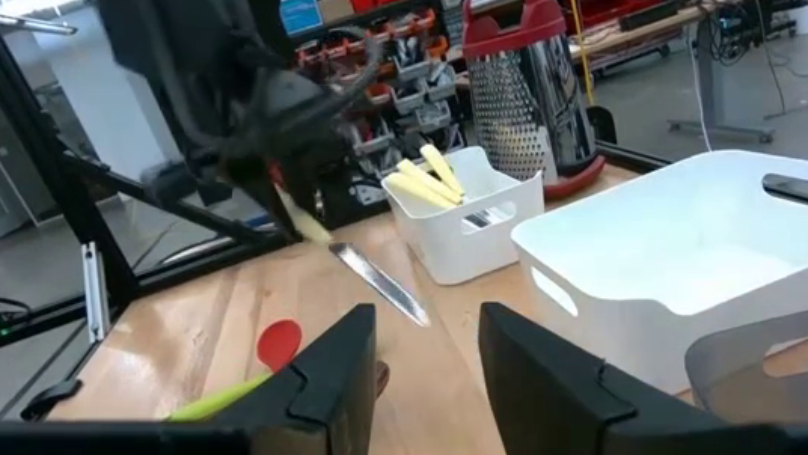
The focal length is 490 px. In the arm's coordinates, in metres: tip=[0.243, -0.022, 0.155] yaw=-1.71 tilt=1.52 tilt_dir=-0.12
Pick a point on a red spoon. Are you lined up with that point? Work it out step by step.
Red spoon: pixel (278, 344)
Where the gripper would land if lowered vertically: below the picture
Gap right in the picture ≈ -0.161 m
Gap up in the picture ≈ 0.279 m
Picture right, in the arm's axes = (cos(yaw), sin(yaw)) = (cos(-1.71), sin(-1.71)) = (-0.139, -0.990)
Picture up, in the arm's axes = (-sin(yaw), cos(yaw)) = (0.990, -0.139)
Move = gap right · picture right + gap up · picture up = -0.161 · (-0.139, -0.990) + 0.279 · (0.990, -0.139) = (0.299, 0.121) m
New position = tip + move = (0.243, -0.022) + (0.299, 0.121) = (0.542, 0.099) m
Distance to move = √(0.299² + 0.121²) = 0.323 m
Lined up (within 0.02 m)? 0.323 ≥ 0.02, so no
